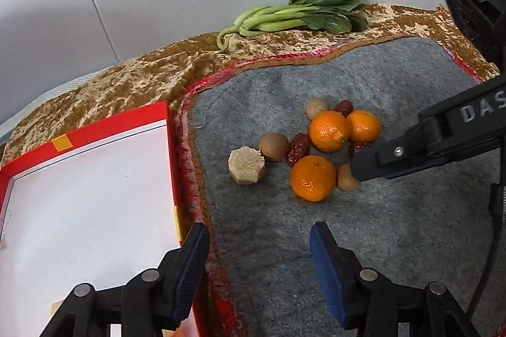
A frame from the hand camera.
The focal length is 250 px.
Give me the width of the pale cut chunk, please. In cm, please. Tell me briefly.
2.8 cm or so.
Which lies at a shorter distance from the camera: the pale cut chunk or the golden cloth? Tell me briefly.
Pretty sure it's the pale cut chunk.
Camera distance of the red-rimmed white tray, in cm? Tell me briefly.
21.0 cm, roughly.
